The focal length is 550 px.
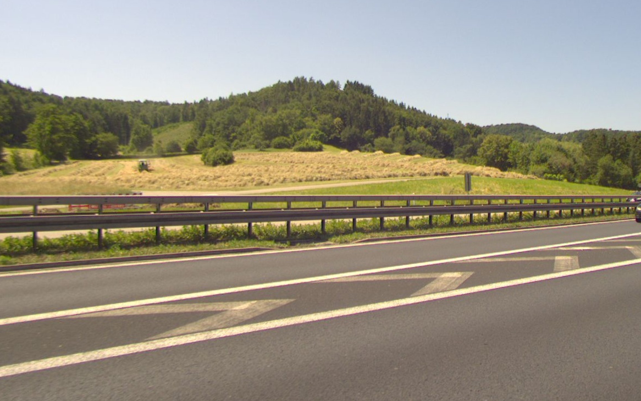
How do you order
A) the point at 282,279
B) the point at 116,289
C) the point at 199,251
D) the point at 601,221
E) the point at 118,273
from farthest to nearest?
1. the point at 601,221
2. the point at 199,251
3. the point at 118,273
4. the point at 282,279
5. the point at 116,289

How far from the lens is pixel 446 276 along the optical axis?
9429mm

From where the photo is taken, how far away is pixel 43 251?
12.2 m

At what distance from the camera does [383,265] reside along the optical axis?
35.8 feet

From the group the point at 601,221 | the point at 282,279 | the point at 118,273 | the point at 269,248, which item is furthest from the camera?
the point at 601,221

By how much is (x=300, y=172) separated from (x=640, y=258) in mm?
58594

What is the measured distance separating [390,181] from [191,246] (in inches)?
1555

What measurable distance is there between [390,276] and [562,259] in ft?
15.1

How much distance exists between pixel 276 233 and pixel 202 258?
4.53 metres

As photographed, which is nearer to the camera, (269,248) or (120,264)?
(120,264)

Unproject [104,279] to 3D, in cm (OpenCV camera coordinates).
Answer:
(-353, 125, 937)

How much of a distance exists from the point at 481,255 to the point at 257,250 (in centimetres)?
552

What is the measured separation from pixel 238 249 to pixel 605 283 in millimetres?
8460

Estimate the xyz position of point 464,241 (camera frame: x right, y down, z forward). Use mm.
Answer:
(4248, 1169, 15760)

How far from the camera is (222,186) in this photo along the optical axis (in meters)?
51.0

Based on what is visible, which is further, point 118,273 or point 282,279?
point 118,273

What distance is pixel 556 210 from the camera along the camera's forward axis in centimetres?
2884

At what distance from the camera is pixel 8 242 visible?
1240 cm

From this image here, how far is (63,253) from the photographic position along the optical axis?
1202 cm

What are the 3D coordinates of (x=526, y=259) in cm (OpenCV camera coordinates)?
(449, 124, 1154)

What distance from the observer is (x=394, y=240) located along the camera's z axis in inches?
635

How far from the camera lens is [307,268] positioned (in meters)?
10.5
